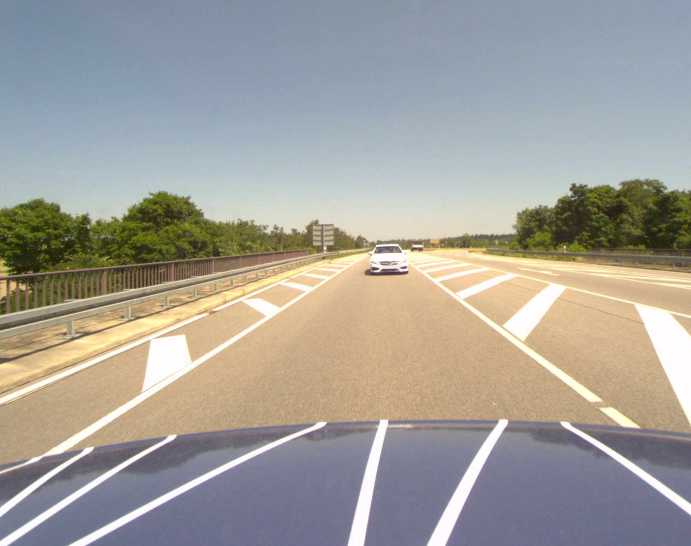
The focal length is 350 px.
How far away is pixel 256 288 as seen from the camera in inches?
540

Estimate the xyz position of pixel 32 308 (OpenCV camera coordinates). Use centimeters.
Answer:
(-536, 57, 688)

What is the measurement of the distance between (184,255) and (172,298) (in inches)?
1203

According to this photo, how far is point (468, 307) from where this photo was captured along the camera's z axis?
334 inches

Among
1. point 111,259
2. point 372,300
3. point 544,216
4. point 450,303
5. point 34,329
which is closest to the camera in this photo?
point 34,329

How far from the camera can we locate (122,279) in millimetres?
9023

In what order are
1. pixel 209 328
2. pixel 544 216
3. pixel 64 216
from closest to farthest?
pixel 209 328
pixel 64 216
pixel 544 216

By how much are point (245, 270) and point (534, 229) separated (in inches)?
1998

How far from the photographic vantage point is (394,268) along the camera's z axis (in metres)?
17.4

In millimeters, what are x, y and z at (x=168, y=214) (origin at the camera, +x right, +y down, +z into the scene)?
(-17738, -6165, 38046)

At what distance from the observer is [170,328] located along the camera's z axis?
25.5 ft

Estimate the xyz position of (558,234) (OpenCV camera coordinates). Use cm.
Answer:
(2590, -462, 3983)

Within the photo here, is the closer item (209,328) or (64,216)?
(209,328)

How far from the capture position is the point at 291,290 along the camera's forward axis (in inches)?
527

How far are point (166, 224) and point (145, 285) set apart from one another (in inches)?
1299

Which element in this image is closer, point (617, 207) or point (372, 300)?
point (372, 300)

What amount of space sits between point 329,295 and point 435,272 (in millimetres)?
7947

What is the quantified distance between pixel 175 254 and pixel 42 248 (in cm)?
1780

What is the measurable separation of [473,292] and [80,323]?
9377 millimetres

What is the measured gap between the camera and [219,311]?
9874 millimetres

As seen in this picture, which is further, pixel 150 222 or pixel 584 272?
pixel 150 222

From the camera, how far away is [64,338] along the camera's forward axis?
21.2 feet

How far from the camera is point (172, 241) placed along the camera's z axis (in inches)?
1445
